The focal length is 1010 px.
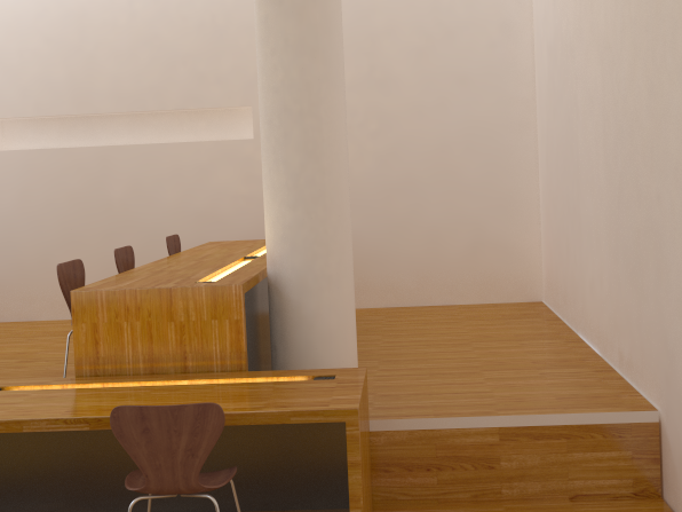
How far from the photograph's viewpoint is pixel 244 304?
4459 mm

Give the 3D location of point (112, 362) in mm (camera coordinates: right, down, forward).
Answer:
(-1001, 465, 4483)

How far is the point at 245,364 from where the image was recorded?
175 inches

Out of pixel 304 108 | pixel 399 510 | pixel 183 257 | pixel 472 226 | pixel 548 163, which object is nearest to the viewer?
pixel 399 510

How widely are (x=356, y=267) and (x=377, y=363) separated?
7.88 ft

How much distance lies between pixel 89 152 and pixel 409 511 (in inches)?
189

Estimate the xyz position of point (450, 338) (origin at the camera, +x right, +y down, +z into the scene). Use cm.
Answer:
(69, 52, 644)

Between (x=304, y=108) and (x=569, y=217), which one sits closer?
(x=304, y=108)

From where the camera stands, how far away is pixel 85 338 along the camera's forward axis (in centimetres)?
448

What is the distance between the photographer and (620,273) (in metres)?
5.01

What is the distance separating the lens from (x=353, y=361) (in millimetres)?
4977

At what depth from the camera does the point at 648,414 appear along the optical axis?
4.33 m

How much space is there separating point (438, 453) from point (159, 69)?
15.4 ft

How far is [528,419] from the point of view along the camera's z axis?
4.37m

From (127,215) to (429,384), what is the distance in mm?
3852

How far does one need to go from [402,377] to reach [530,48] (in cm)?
357

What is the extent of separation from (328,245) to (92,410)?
1488 millimetres

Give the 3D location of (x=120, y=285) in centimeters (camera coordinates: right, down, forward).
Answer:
(-99, 13, 459)

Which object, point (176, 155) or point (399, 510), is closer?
point (399, 510)

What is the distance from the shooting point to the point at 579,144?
237 inches

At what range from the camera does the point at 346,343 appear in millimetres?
4927

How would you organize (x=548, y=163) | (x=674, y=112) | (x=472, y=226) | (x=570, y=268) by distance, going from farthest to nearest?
1. (x=472, y=226)
2. (x=548, y=163)
3. (x=570, y=268)
4. (x=674, y=112)

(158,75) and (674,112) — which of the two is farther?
(158,75)
